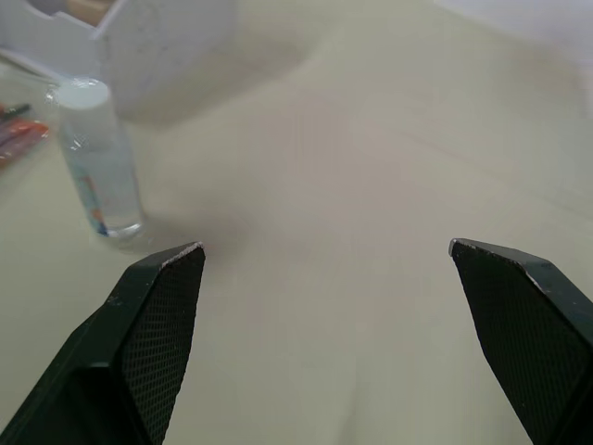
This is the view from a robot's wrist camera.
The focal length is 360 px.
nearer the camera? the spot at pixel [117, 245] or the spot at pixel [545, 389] The spot at pixel [545, 389]
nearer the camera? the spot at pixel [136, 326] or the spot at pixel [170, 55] The spot at pixel [136, 326]
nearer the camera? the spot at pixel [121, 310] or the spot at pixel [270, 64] The spot at pixel [121, 310]
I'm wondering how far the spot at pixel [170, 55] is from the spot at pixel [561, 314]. Roughly 34.0 cm
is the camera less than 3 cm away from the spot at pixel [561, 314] No
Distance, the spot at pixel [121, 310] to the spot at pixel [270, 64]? Roughly 37.2 cm
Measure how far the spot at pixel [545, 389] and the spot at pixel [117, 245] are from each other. Roughly 22.4 cm
